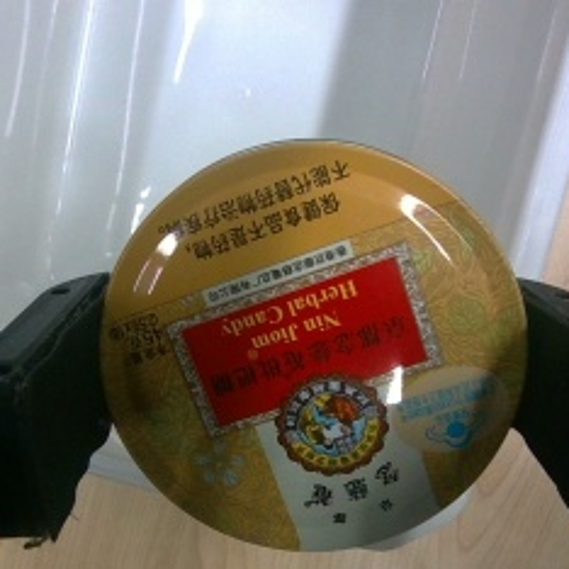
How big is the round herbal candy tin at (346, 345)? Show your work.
True span: about 6.6 cm
Opposite edges: (103, 345), (524, 345)
Span in pixels = 524 - 103 = 421 px
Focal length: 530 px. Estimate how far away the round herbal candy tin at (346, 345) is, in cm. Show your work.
Depth = focal length * true span / span in pixels = 530 * 6.6 / 421 = 8.3 cm
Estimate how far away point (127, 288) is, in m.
0.08
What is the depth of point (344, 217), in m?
0.08
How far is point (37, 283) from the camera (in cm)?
24.7
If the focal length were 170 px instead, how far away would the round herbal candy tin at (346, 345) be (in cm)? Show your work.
Depth = focal length * true span / span in pixels = 170 * 6.6 / 421 = 2.7 cm
